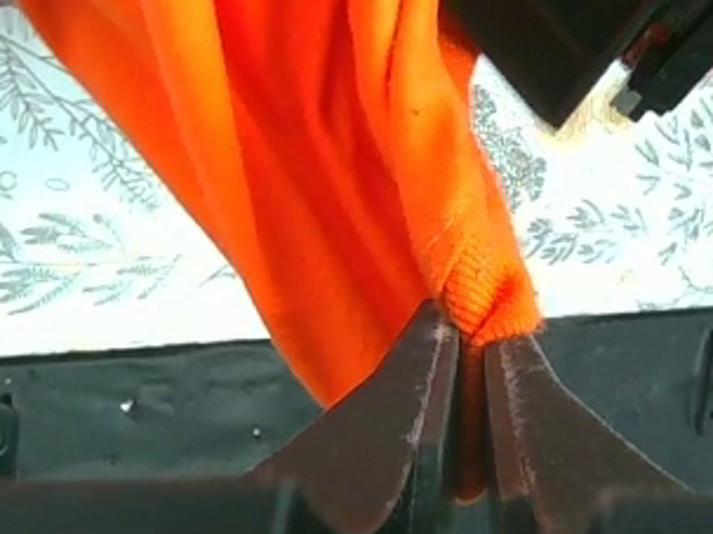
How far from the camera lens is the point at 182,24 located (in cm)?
14.6

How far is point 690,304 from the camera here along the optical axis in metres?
0.552

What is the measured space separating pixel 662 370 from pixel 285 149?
45.1cm

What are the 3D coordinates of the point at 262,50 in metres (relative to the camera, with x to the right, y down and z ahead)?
(-0.016, -0.037, 0.157)

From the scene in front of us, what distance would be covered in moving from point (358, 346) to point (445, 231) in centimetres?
3.2

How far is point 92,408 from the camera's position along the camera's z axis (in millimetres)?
372

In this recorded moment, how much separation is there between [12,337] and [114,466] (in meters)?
0.069

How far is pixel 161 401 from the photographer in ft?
1.263

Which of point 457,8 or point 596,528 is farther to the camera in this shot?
point 457,8

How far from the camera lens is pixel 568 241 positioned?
1.583ft

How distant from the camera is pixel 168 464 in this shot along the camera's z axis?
1.288 ft

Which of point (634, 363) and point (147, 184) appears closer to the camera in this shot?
point (147, 184)

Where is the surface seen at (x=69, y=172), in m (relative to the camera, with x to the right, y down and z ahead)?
(-0.101, -0.034, 0.342)

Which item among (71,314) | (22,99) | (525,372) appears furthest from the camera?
(71,314)

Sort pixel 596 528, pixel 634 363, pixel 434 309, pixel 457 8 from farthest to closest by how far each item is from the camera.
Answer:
1. pixel 634 363
2. pixel 457 8
3. pixel 434 309
4. pixel 596 528

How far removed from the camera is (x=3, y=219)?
13.18 inches

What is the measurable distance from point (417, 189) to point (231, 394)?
0.281 metres

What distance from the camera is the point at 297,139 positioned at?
156 millimetres

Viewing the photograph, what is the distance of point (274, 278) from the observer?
0.156 meters

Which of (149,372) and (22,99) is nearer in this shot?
(22,99)

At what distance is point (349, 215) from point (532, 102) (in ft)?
0.415

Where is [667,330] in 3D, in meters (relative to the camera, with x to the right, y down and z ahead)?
(0.189, 0.039, 0.545)

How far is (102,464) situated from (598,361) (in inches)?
10.87
